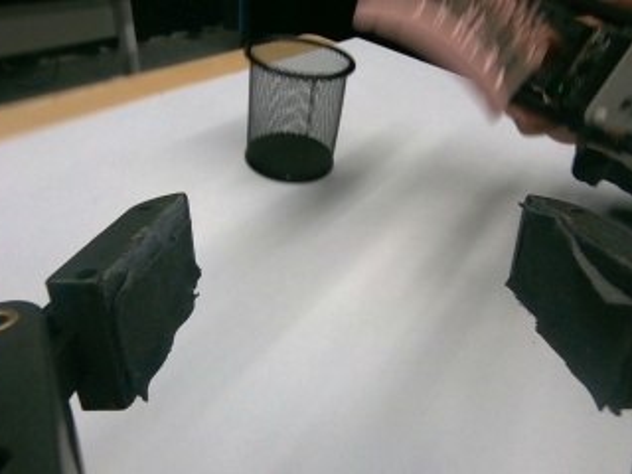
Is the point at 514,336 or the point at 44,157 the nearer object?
the point at 514,336

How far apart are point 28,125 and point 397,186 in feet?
1.179

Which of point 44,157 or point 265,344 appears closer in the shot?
point 265,344

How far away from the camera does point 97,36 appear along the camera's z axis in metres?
1.685

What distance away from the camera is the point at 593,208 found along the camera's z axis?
0.417 meters

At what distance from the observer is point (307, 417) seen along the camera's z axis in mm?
220

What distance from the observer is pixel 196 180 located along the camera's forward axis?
0.362 metres

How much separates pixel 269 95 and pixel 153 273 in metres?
0.276

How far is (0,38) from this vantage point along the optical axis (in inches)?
56.48

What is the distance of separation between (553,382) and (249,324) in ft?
0.616

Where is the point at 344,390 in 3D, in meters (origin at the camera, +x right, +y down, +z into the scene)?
(0.016, 0.084, 0.235)

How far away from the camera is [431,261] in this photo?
324mm

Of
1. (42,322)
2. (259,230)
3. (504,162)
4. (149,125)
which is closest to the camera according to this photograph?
(42,322)

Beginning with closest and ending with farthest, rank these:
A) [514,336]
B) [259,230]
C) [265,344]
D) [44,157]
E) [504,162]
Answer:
[265,344] → [514,336] → [259,230] → [44,157] → [504,162]

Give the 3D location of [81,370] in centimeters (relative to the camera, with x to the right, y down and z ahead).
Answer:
(-4.0, 2.3, 7.3)

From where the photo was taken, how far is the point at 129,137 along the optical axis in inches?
15.77

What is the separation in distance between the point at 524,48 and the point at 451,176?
0.574 feet

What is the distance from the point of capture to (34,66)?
6.197ft

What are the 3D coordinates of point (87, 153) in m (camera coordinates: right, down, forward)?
(-0.198, -0.073, 0.374)

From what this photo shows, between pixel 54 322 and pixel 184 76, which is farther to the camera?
pixel 184 76

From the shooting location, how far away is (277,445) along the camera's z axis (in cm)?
20.8

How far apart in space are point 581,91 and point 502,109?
0.045 metres

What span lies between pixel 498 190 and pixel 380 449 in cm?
29.3
